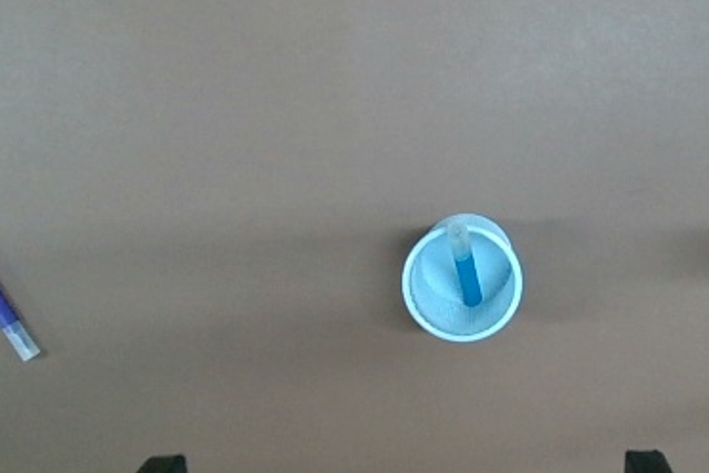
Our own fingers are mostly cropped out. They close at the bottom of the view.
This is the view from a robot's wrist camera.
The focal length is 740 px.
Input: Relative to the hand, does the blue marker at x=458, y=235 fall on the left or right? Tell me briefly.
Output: The blue marker at x=458, y=235? right.
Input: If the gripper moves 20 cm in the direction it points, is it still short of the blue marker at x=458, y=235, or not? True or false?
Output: True.
